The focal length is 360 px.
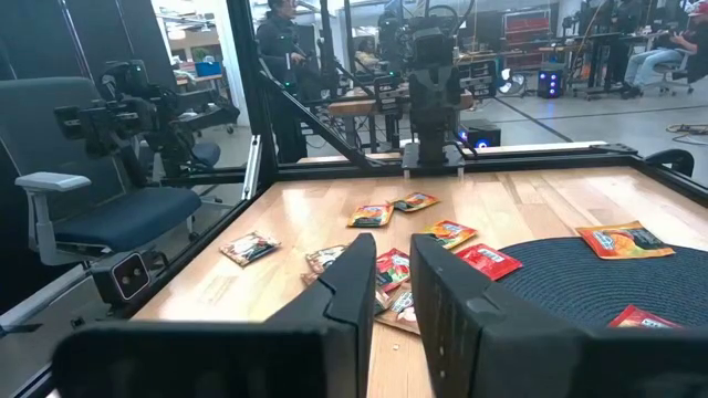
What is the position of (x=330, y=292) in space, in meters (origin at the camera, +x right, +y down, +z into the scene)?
(-0.004, 0.019, 0.072)

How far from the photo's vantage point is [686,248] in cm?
40.5

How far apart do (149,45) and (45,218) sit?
6.430 ft

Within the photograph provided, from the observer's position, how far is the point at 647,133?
3108mm

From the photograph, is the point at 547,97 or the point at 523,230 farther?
the point at 547,97

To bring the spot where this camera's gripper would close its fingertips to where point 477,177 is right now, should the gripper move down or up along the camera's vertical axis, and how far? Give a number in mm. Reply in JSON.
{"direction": "up", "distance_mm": 60}

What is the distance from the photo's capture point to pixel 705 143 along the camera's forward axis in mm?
2809

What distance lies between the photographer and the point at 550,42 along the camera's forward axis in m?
4.503

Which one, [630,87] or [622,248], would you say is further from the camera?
[630,87]

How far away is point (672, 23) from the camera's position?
4027 millimetres

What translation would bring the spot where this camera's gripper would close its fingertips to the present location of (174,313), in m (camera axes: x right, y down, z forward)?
(-0.209, 0.108, 0.287)

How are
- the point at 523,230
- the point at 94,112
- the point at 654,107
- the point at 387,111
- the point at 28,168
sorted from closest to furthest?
the point at 523,230 → the point at 387,111 → the point at 94,112 → the point at 28,168 → the point at 654,107

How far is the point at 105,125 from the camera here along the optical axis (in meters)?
0.694

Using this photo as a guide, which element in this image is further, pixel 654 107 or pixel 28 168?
pixel 654 107

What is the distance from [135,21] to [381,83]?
2855 millimetres

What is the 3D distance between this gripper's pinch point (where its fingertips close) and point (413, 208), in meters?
0.486

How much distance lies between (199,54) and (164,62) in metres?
1.266

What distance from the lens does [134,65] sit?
0.728 metres

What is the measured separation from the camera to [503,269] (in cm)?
40.2

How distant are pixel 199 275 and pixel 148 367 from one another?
474 mm

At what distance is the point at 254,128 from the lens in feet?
2.508

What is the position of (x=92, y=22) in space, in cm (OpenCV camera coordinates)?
(-164.7, -111.6, 224.9)

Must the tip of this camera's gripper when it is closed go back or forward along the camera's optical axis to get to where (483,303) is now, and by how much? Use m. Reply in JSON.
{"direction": "back", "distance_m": 0.043}

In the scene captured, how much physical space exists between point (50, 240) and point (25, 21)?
130.6 cm

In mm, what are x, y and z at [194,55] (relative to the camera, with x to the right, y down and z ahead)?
(-1804, -1630, 4060)

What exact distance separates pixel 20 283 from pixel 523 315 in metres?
2.354

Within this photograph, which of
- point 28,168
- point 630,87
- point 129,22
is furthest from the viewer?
point 630,87
